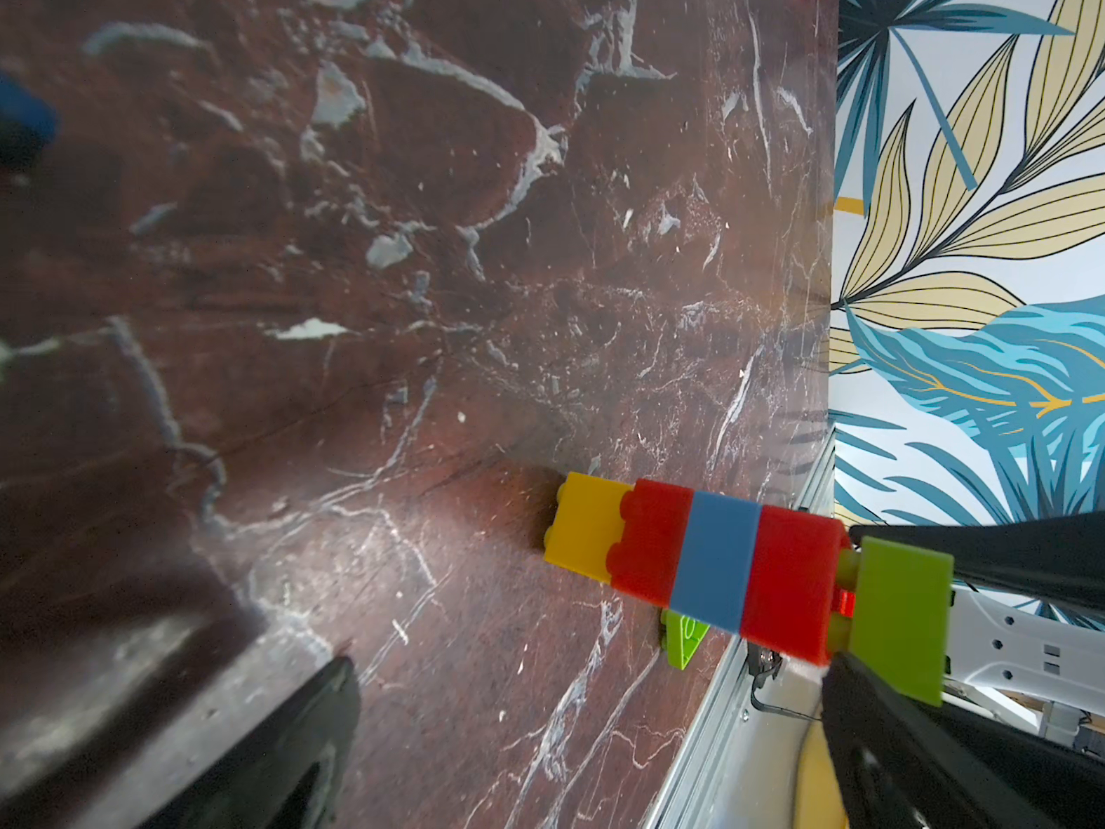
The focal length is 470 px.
Quick check: width of the oblong red plastic brick seen at (655, 505)?
a. 0.9 cm
b. 1.9 cm
Answer: b.
width of the blue brick seen at (711, 570)?
a. 3.3 cm
b. 1.9 cm
c. 5.6 cm
Answer: b.
the marble seen at (403, 251) or the small yellow plastic brick seen at (585, 532) nearer to camera
a. the small yellow plastic brick
b. the marble
Answer: b.
